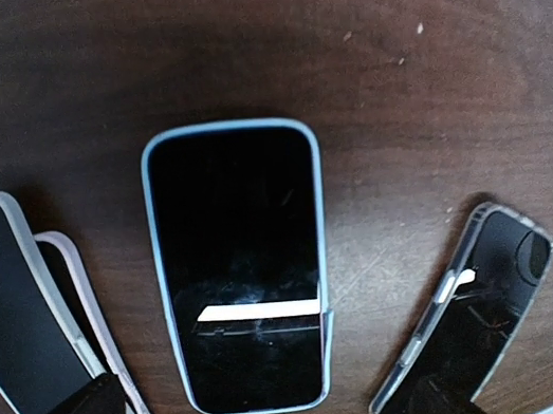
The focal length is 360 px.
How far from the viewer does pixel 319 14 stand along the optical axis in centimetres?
14.7

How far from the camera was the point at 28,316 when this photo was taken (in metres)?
0.137

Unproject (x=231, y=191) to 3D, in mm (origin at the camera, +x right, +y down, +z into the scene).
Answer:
(-19, -6, 148)

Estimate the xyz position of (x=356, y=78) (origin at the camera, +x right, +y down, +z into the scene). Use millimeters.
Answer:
(37, -59, 154)

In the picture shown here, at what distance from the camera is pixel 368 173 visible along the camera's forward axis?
164mm

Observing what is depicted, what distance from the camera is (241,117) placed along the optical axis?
0.502 ft

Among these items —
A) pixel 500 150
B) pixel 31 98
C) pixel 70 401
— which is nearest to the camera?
pixel 70 401

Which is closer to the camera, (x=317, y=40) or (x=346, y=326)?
(x=317, y=40)

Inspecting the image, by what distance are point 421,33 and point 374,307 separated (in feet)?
0.470

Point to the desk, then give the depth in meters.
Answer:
(235,37), 0.145 meters

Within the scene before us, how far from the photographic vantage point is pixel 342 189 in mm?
164

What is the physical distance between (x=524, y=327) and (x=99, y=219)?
273 millimetres

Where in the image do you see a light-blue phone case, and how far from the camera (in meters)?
(229,127), 0.143 meters

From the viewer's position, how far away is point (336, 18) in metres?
0.148

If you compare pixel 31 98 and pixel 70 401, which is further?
pixel 31 98

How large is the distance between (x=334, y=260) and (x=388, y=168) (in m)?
0.052

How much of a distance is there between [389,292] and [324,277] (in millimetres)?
44

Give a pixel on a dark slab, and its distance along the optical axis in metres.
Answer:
[467,312], 0.177 metres

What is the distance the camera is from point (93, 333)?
0.155 m

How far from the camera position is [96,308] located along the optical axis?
15.8 centimetres
